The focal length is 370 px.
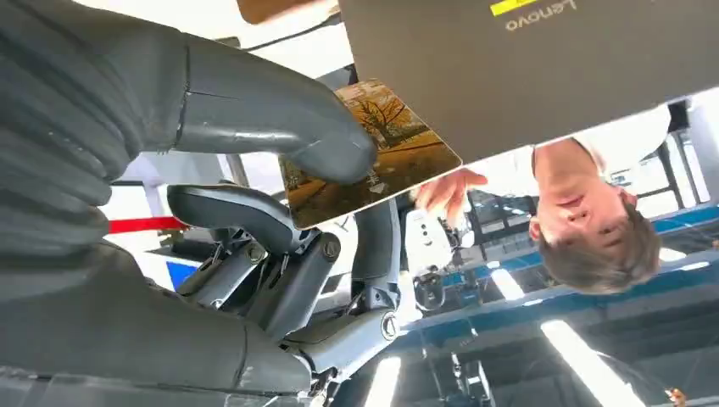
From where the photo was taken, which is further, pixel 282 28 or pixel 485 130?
pixel 282 28

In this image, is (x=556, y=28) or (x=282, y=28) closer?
(x=556, y=28)

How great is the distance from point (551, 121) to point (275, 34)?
363 millimetres

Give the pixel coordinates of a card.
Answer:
[402,164]

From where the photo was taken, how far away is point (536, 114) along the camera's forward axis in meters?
0.319

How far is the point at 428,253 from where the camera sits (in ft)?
6.742

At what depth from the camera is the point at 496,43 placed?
0.345 m

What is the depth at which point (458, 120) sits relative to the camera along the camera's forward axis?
1.101 ft

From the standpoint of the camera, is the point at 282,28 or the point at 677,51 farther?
the point at 282,28

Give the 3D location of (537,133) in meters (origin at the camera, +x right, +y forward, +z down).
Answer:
(0.153, 0.314, -0.062)

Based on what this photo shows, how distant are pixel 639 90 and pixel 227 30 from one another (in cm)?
43.4

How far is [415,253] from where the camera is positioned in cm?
205.9

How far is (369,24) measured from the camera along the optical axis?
15.33 inches

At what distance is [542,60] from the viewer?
0.330 m

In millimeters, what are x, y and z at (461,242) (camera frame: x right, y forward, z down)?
(608, 2199, 215)

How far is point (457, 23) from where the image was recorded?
362 mm

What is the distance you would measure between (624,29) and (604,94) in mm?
66

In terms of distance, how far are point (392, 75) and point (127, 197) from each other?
3.179 metres
